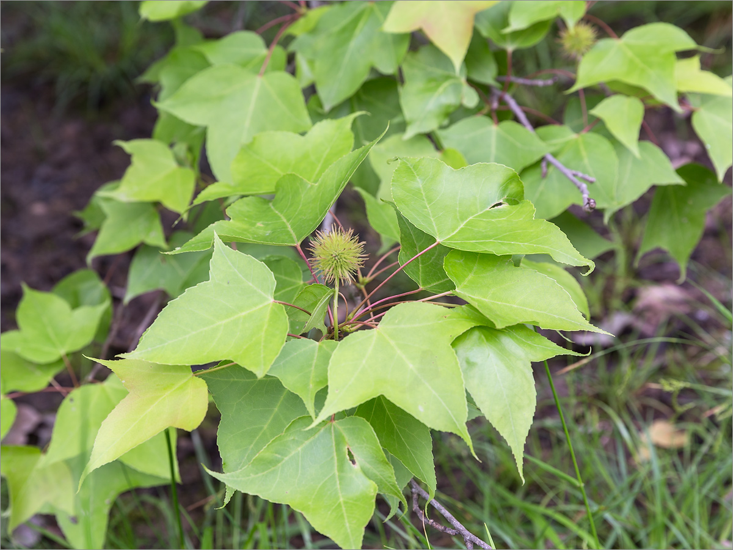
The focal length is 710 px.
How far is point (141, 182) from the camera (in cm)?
52.0
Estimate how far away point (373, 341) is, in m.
0.31
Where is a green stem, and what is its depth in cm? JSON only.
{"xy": [336, 310], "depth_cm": 33.3}
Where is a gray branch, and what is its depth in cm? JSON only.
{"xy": [550, 157], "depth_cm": 46.1}
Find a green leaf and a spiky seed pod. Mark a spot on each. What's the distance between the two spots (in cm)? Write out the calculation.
Green leaf: pixel (282, 208), depth ≈ 35.5 cm
Spiky seed pod: pixel (337, 254), depth ≈ 35.6 cm
Difference in the image plane ≈ 3.6 cm
Depth difference = 35.6 − 35.5 = 0.1 cm
Distance = √(difference in the image plane² + depth difference²) = √(3.6² + 0.1²) = 3.6 cm
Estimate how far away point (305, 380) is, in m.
0.30
